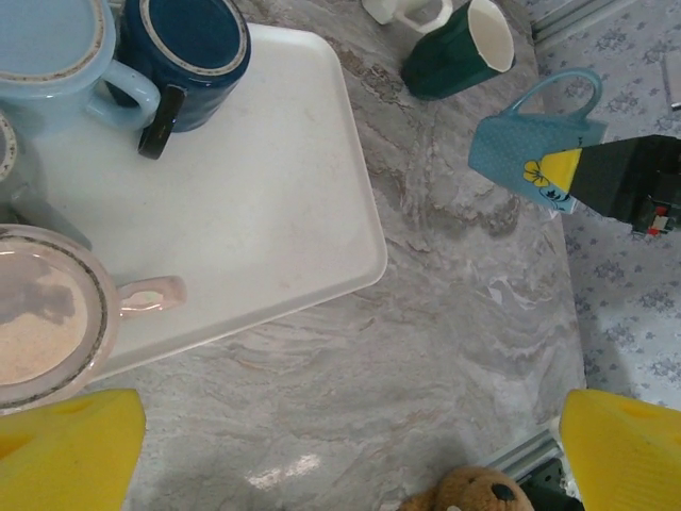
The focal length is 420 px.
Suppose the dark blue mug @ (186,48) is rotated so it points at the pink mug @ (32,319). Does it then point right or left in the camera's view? left
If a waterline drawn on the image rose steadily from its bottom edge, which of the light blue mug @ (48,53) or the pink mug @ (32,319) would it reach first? the pink mug
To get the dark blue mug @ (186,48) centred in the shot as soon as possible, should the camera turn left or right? left
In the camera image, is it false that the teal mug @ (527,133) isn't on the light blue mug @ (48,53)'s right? yes
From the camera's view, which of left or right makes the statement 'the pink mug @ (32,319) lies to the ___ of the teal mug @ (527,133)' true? left
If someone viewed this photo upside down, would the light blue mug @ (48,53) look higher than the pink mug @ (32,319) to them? no
